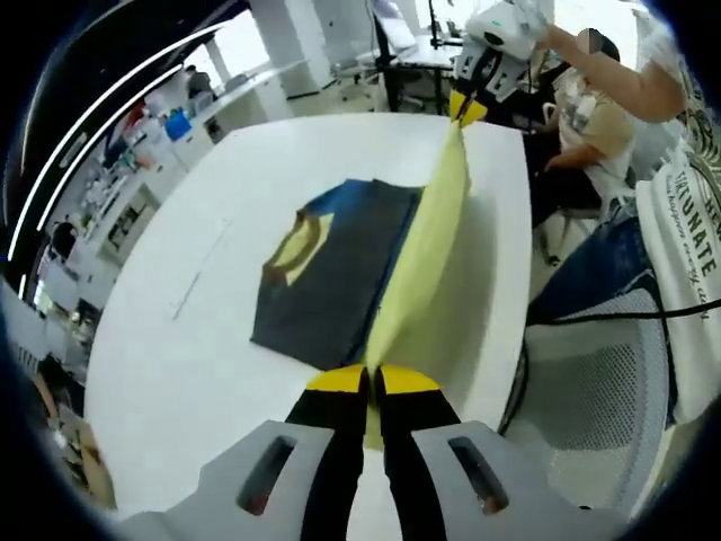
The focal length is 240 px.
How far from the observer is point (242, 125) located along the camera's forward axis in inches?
97.51

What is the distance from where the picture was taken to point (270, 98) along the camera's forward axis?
2231 mm

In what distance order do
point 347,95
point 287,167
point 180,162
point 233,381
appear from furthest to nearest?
1. point 347,95
2. point 180,162
3. point 287,167
4. point 233,381

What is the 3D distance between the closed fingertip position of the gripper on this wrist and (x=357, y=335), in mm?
158

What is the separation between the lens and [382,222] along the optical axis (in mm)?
368

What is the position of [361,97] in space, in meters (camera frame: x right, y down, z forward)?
(-0.129, -2.243, 2.634)

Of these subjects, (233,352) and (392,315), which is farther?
(233,352)

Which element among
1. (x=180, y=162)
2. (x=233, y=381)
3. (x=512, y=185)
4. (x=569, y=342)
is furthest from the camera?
(x=180, y=162)

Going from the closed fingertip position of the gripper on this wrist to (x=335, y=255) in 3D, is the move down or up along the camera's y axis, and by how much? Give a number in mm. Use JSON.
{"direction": "up", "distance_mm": 66}

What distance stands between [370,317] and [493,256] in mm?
189

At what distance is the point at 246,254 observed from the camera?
1.324 feet

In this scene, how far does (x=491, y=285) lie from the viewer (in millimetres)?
283

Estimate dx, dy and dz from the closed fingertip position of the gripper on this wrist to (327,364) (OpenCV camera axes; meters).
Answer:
(-0.049, 0.068, 0.142)

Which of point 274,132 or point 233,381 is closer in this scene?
point 233,381

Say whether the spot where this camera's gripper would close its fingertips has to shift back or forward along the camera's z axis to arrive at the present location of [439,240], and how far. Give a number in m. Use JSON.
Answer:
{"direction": "forward", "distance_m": 0.042}

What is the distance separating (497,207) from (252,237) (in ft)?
1.457

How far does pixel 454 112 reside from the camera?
24.3 centimetres

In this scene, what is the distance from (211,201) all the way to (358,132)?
0.452m

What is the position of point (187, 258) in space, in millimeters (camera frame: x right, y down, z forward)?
(-434, -16, 446)

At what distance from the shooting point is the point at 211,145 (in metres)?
1.780

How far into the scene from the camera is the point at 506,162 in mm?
400

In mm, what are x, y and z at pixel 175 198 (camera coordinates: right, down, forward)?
(-747, -254, 661)

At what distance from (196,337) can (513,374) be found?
19.23 inches

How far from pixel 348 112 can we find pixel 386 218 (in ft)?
8.752

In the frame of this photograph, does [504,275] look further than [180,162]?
No

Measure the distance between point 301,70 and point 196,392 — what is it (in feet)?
13.303

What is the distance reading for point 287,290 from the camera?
1.104 ft
